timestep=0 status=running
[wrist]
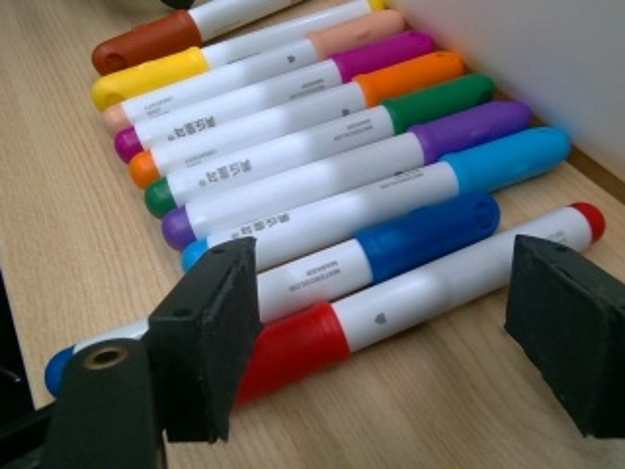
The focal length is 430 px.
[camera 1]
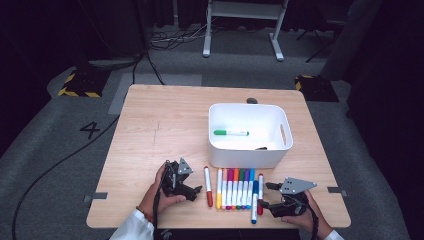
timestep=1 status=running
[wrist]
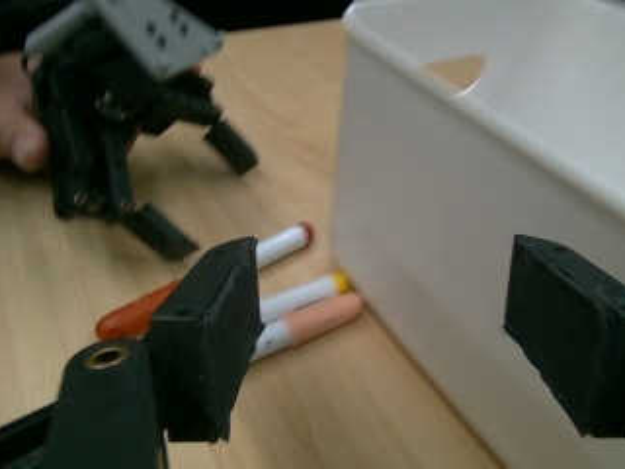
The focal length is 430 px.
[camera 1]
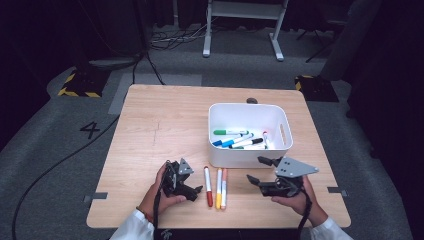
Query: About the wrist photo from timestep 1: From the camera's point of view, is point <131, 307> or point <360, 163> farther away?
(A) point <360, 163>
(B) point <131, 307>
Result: B
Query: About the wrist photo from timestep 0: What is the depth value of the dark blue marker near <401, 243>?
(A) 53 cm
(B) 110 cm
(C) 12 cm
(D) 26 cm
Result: C
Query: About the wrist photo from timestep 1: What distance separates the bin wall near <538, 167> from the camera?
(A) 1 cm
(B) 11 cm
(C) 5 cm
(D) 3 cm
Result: B
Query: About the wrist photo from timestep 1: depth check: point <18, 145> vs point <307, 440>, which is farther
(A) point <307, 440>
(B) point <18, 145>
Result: B
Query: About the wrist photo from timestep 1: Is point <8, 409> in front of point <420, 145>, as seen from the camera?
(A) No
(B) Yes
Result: A
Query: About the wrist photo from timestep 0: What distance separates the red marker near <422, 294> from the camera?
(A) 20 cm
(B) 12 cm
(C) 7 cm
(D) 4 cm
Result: B
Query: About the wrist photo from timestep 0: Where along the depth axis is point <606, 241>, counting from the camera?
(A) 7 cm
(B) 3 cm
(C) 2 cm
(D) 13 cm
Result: D
